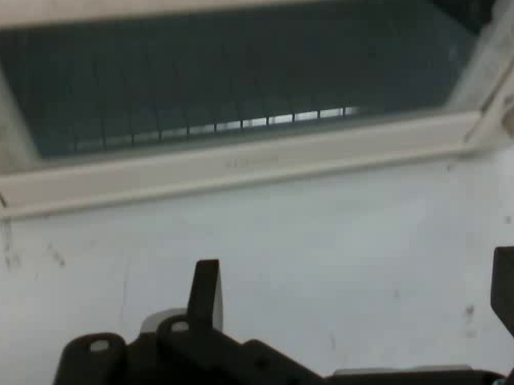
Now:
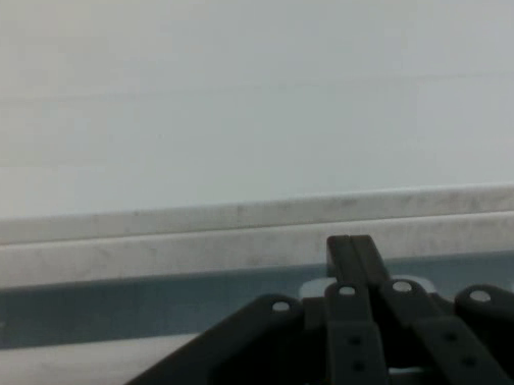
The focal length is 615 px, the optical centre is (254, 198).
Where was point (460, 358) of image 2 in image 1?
on the gripper
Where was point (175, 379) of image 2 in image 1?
on the gripper
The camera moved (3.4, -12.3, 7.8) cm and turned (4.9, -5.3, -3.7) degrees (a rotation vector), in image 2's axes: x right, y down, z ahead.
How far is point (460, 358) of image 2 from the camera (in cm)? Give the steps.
Match in image 1: it moves with the camera, so can't triangulate
Depth by eye ≈ 11.0 cm
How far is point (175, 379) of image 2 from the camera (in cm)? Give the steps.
Match in image 1: it moves with the camera, so can't triangulate
Depth by eye ≈ 11.5 cm
